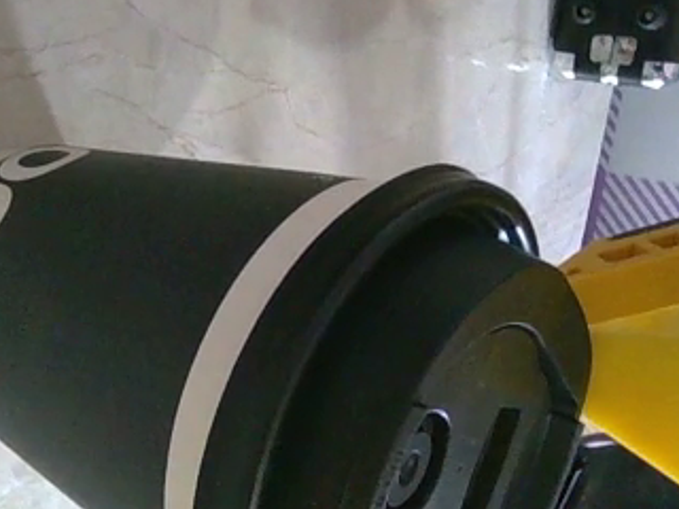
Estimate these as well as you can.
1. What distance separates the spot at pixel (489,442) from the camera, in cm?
13.4
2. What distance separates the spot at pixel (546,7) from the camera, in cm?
46.3
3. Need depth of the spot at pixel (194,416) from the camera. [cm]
11.1
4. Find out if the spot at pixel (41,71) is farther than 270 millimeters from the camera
No
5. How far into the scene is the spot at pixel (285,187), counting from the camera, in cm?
13.2
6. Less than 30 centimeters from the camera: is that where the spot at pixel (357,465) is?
Yes
